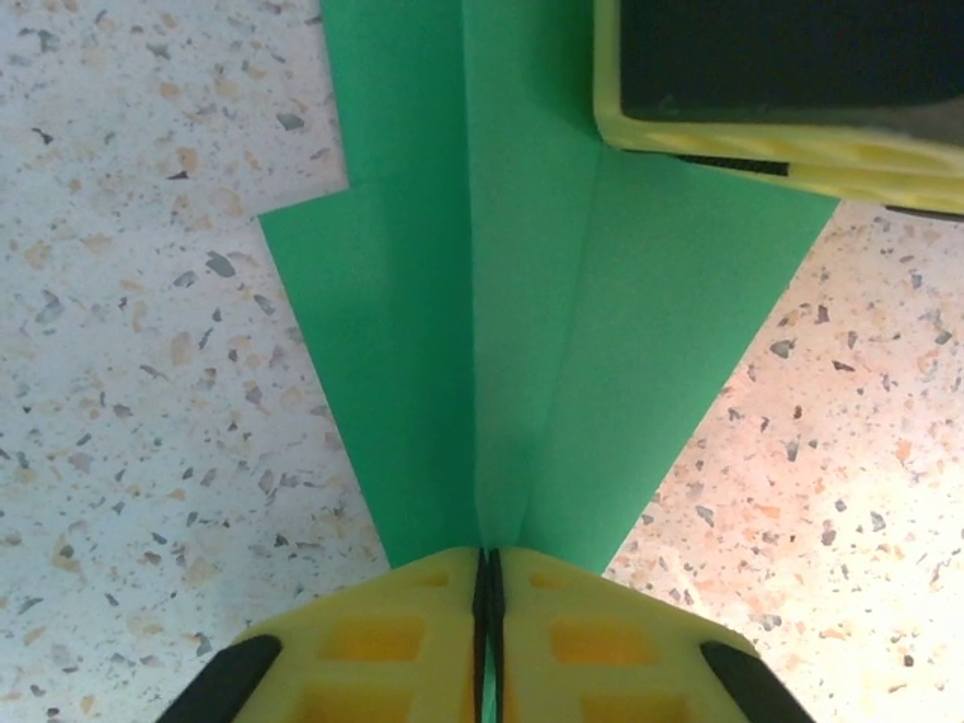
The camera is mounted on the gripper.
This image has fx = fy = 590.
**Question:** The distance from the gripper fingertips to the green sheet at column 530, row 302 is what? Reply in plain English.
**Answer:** About 0.046 meters from the green sheet.

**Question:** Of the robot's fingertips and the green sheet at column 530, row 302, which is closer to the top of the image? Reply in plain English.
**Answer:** The green sheet at column 530, row 302 is closer to the top edge than the robot's fingertips.

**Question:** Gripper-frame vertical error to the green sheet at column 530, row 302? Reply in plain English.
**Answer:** It's 0.036 meters up in the gripper's frame.

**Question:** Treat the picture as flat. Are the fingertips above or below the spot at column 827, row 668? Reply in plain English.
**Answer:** In the picture, the fingertips are above the spot at column 827, row 668.

